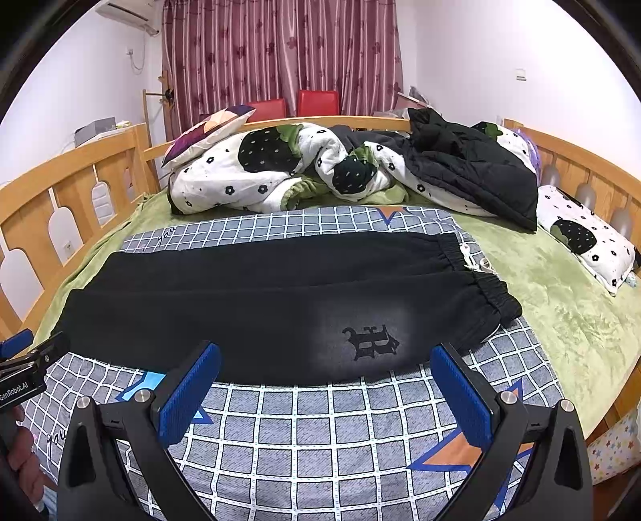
Please tell me whether the surface at (415, 186) or the surface at (516, 251) is farther from the camera.
the surface at (415, 186)
Guess how far the surface at (507, 138) is from the lens. A rough figure will do.
roughly 74 cm
At what distance from the camera does the surface at (325, 444) appear? A rough figure will do.
roughly 22 cm
distance camera the surface at (399, 147)
A rough figure will do.
roughly 82 cm
What's the camera's distance to the surface at (203, 196)? A rough figure will do.
roughly 63 cm
How far does the camera sit from the surface at (244, 276)? A rough figure will do.
roughly 45 cm
How far is the surface at (415, 186) located from the surface at (325, 444)? A rough figure will do.
roughly 73 cm
